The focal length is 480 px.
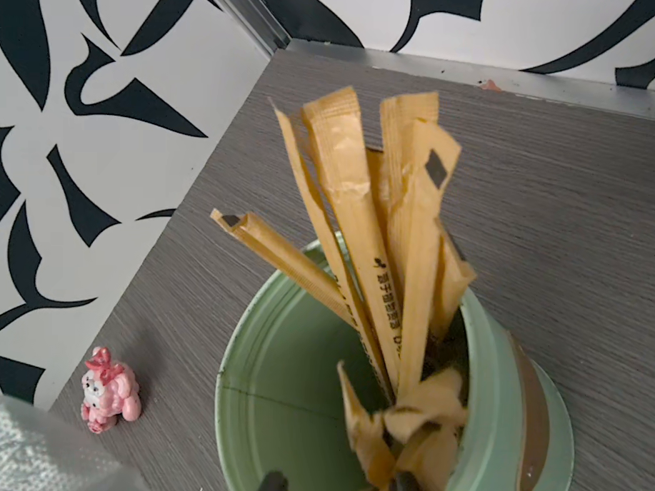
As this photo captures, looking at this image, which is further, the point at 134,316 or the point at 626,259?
the point at 134,316

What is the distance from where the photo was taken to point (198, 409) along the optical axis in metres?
0.42

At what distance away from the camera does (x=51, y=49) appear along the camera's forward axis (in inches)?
19.04

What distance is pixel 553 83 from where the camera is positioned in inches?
14.26

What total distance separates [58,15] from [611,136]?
0.51 metres

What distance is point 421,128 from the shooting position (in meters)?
0.12

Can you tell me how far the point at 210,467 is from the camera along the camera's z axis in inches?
15.12

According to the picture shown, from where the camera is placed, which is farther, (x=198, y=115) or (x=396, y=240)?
(x=198, y=115)

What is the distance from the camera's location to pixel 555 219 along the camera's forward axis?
0.31 m

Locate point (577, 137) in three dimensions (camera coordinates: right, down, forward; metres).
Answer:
(0.174, -0.071, 0.323)

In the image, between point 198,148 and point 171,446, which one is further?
point 198,148

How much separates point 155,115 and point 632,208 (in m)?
0.50

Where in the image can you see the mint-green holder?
(503, 419)

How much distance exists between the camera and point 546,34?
1.104ft

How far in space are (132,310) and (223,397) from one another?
37.1 cm

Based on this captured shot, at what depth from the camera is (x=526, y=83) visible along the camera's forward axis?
376 mm

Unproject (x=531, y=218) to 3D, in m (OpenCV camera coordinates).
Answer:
(0.139, -0.018, 0.320)

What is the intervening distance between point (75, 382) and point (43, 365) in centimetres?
9.2
